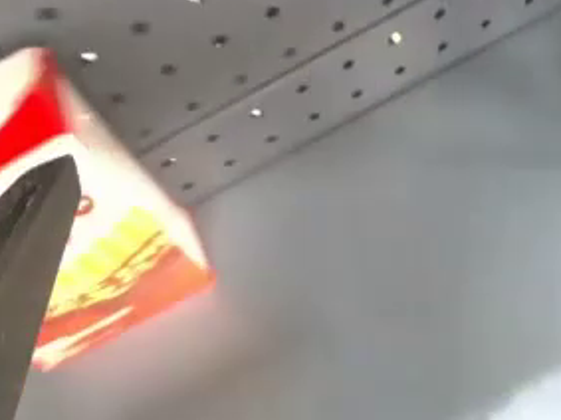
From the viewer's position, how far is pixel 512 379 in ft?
0.870

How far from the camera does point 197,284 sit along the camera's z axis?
31.9 centimetres

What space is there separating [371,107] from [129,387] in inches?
7.33

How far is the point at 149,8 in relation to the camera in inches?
9.96

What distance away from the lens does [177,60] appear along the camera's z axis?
276 mm

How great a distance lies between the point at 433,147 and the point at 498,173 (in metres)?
0.035

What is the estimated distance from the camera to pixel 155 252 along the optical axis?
0.283 meters

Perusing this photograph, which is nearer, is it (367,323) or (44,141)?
(44,141)

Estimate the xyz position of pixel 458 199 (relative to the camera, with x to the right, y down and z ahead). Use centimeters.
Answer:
(8.4, -0.5, 31.0)

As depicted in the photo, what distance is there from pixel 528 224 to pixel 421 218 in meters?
0.048

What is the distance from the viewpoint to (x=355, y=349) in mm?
289

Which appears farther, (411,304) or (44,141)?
(411,304)

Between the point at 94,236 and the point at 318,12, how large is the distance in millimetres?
133

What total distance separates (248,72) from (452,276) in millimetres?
129

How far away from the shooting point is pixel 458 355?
0.276 m

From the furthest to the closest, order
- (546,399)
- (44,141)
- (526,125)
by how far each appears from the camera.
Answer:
(526,125), (546,399), (44,141)

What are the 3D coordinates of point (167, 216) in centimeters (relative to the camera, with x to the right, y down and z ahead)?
(-5.1, 0.3, 29.9)

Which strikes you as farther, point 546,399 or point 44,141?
point 546,399

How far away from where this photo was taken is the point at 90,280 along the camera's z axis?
10.88 inches

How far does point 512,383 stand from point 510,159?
0.107 metres

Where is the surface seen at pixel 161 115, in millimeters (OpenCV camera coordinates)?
(-53, -42, 296)

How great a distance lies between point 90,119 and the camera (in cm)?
25.0

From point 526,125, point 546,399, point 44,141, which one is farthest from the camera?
point 526,125
